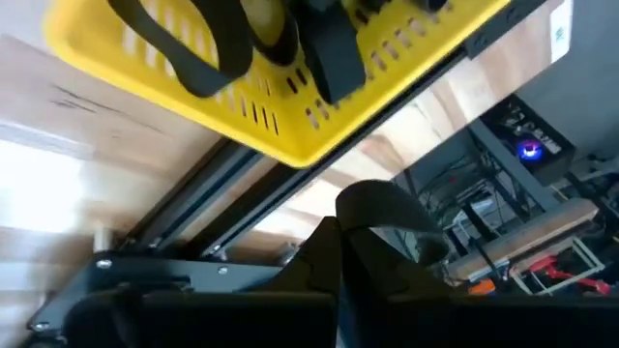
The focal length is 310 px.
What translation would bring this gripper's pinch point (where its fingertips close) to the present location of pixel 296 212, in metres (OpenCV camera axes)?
(-0.024, 0.018, 0.207)

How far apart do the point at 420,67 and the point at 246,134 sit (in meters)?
0.080

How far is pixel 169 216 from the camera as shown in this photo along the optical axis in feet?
0.747

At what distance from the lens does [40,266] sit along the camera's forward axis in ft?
0.782

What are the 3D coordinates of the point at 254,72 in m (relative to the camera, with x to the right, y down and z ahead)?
(-0.028, -0.052, 0.159)

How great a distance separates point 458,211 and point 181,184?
2.556 meters

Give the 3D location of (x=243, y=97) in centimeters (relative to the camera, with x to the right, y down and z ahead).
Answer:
(-3.0, -3.5, 14.1)

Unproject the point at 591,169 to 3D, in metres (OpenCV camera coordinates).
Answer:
(2.965, -0.060, 3.279)

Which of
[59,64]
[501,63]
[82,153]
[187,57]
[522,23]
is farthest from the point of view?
[501,63]

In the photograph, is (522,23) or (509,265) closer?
(522,23)

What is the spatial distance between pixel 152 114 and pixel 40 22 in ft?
0.195

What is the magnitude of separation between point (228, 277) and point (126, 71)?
10.32 inches

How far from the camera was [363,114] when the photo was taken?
14.8 cm

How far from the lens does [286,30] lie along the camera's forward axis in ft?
0.500

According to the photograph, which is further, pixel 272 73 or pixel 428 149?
pixel 428 149

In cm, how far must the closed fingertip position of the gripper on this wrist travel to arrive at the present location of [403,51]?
8.6

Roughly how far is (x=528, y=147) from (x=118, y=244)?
1931mm

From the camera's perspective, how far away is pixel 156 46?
0.103 metres

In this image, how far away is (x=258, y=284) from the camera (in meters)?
0.356

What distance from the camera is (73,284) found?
23.0cm

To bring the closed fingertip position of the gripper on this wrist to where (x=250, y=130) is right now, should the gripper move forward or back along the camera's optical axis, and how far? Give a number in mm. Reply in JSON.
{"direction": "forward", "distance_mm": 24}

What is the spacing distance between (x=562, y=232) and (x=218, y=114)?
57.97 inches

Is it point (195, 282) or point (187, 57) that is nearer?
point (187, 57)

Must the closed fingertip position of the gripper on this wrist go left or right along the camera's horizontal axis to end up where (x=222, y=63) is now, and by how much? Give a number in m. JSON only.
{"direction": "left", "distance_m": 0.043}

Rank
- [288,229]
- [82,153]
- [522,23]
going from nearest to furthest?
[82,153] → [522,23] → [288,229]

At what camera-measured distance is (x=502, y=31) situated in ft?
0.603

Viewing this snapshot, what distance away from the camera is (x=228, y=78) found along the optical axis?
10.9cm
